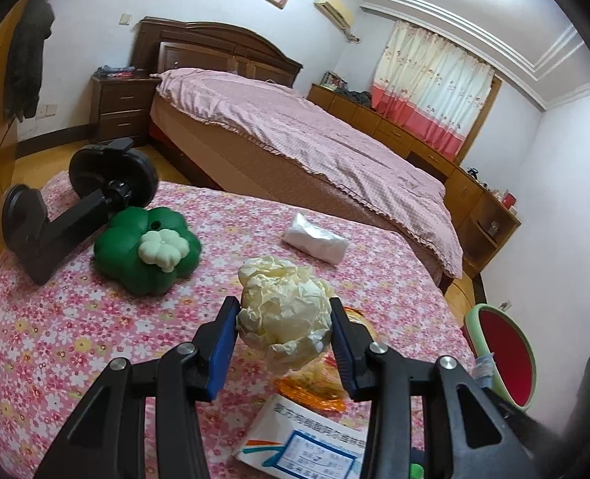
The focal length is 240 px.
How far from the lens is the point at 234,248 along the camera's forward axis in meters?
0.23

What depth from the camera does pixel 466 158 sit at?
2.50 metres

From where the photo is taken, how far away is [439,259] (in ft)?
2.32

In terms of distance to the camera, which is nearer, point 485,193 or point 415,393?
point 415,393

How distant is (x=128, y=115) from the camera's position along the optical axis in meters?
1.12

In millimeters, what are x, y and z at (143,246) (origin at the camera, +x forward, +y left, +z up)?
(142, 105, -5)

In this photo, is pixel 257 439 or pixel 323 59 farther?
pixel 323 59

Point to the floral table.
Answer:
(55, 334)

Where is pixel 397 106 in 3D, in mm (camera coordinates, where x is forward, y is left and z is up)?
(2662, -1401, 1789)

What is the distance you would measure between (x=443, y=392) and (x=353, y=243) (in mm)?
283

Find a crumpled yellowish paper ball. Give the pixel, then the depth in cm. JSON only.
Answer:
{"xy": [285, 307], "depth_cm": 10.0}

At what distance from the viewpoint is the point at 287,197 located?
2.981 ft

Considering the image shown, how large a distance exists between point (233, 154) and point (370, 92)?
111.39 inches

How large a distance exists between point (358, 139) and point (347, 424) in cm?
180.9

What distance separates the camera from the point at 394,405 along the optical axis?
0.164 ft

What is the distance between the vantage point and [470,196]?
2222 mm

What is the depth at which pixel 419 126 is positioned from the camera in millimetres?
2704

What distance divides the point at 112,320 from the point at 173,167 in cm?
142.7

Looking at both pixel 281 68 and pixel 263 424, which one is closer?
pixel 263 424
